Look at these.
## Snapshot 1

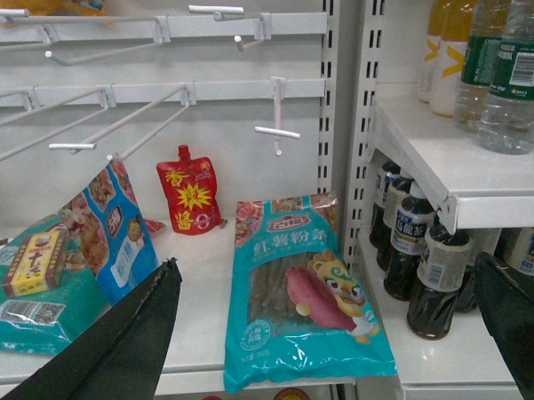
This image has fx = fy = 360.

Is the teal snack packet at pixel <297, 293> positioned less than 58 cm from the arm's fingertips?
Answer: yep
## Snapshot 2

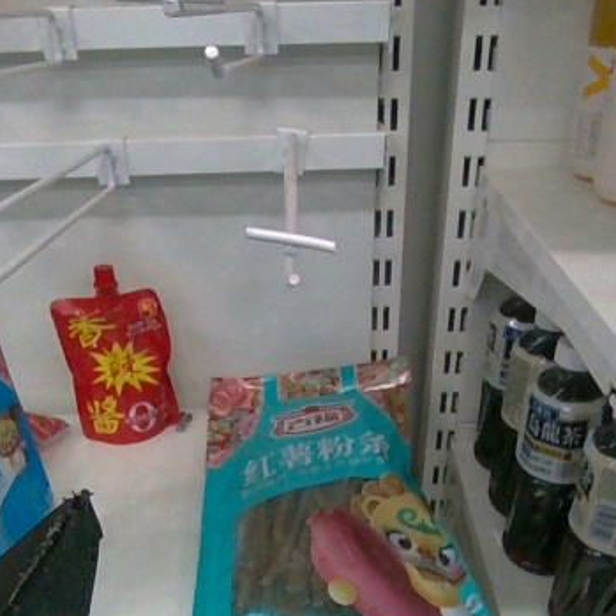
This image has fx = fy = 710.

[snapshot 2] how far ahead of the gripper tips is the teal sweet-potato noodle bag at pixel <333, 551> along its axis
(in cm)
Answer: approx. 28 cm
